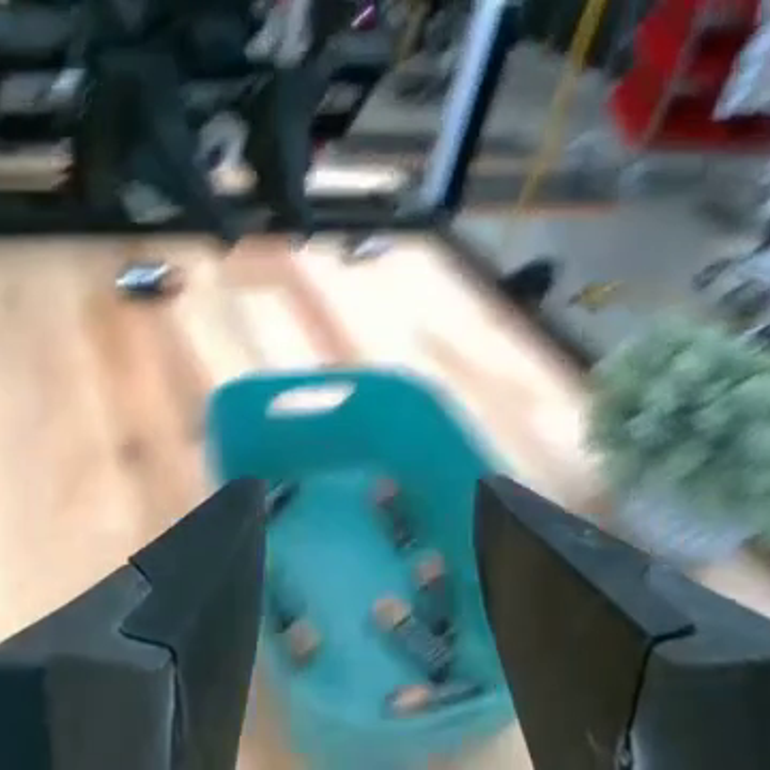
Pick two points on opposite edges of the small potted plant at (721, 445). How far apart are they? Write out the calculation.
Real size: about 13.5 cm
Edge pixels: (695, 321), (742, 545)
Apparent size = sqrt((742 - 695)^2 + (545 - 321)^2) = 229 px
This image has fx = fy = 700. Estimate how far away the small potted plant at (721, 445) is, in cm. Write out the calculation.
Depth = focal length * real size / apparent size = 700 * 13.5 / 229 = 41.3 cm
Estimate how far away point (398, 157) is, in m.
3.428
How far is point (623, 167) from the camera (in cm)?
368.8
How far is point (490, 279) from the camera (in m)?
0.708
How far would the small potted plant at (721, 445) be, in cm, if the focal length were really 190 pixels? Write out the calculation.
Depth = focal length * real size / apparent size = 190 * 13.5 / 229 = 11.2 cm
